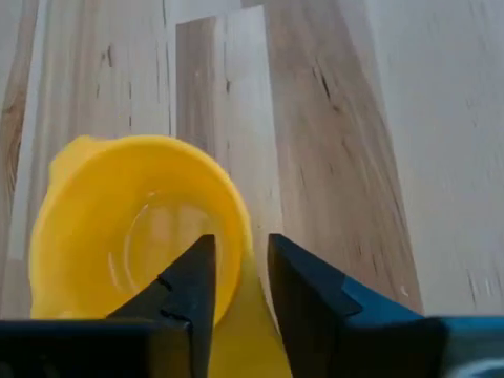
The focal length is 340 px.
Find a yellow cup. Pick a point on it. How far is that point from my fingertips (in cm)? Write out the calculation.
Where the fingertips would meet: at (247, 247), depth: about 10.9 cm
Yellow cup: at (142, 194), depth: about 13.4 cm
Ahead = object depth - fingertip depth = 13.4 - 10.9 = 2.5 cm
Right of the fingertips: about -3.9 cm
Down from the fingertips: about -1.6 cm
Straight-line distance = sqrt(ahead^2 + right^2 + down^2) = sqrt(2.5^2 + (-3.9)^2 + (-1.6)^2) = 4.9 cm
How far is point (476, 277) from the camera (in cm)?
11.3
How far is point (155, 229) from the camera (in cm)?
13.7
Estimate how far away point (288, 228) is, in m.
0.133
